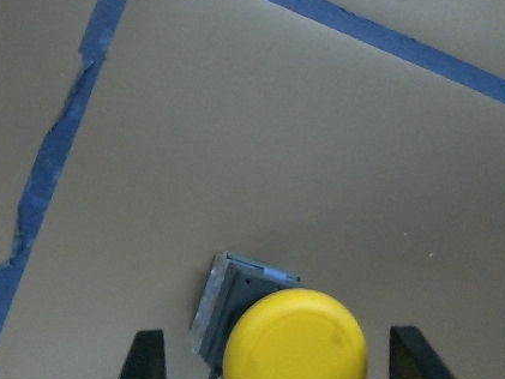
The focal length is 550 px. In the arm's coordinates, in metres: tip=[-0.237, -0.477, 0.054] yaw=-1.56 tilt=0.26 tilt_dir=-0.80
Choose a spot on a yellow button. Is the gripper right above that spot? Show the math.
Yellow button: at (294, 362)
Going straight down, the gripper lands at: (276, 359)
Gap right in the image ≈ 0.001 m
Gap up in the image ≈ 0.003 m
Image right, in the arm's axes = (cos(yaw), sin(yaw)) = (cos(-1.56), sin(-1.56)) = (0.011, -1.000)
Image up, in the arm's axes = (-sin(yaw), cos(yaw)) = (1.000, 0.011)
Move = gap right × image right + gap up × image up = 0.001 × (0.011, -1.000) + 0.003 × (1.000, 0.011) = (0.003, -0.001) m
New position = tip + move = (-0.237, -0.477) + (0.003, -0.001) = (-0.234, -0.478) m
Length of the move = √(0.003² + (-0.001)²) = 0.003 m
Lined up (within 0.02 m)? 0.003 < 0.02, so yes
